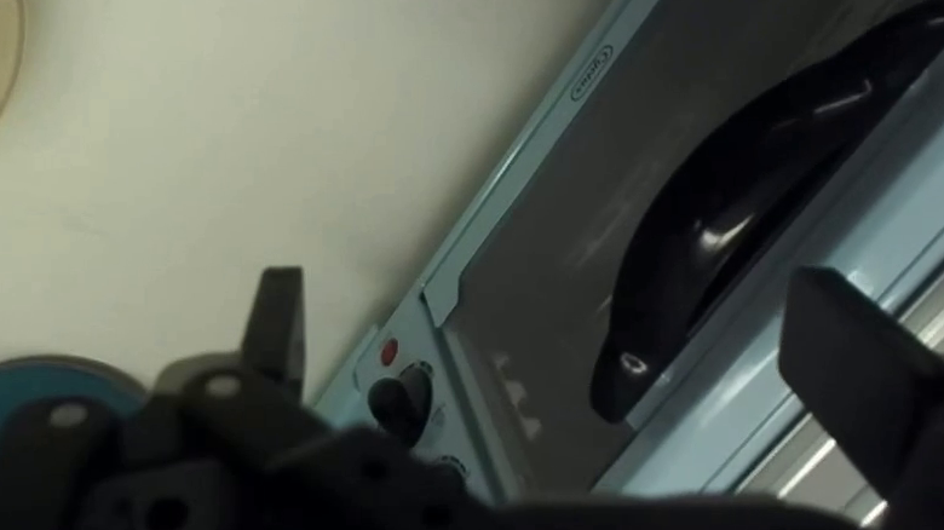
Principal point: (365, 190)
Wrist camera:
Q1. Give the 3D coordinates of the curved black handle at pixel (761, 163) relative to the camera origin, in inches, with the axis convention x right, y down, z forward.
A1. 3.9, -0.2, 8.8

